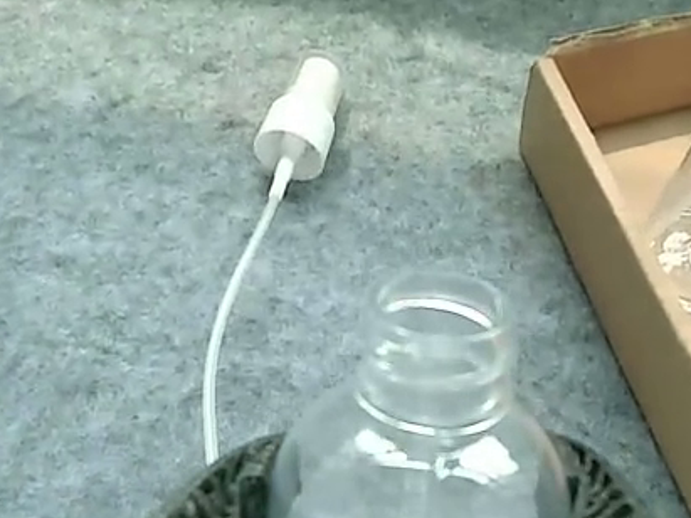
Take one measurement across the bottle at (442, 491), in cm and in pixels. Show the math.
True span ≈ 4.5 cm
Endpoints: (269, 491), (567, 491)
Span in the image = 567 - 269 = 298 px
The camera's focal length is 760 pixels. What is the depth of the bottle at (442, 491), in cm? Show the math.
Depth = focal length × true span / span in the image = 760 × 4.5 / 298 = 11.5 cm
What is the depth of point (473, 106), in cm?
26.8
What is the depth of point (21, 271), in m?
0.233
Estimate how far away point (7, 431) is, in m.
0.211
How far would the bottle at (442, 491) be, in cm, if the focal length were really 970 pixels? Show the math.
Depth = focal length × true span / span in the image = 970 × 4.5 / 298 = 14.6 cm
